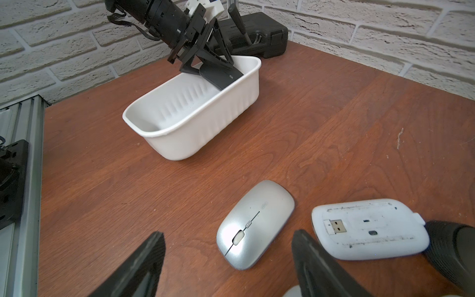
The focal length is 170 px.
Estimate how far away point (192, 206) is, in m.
0.236
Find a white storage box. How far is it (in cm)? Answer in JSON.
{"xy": [155, 115], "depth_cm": 32.0}
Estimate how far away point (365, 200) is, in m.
0.217
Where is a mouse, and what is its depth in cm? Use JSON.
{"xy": [253, 224], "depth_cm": 19.6}
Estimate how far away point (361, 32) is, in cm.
41.0
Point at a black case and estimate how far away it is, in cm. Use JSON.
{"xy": [259, 24], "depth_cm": 48.1}
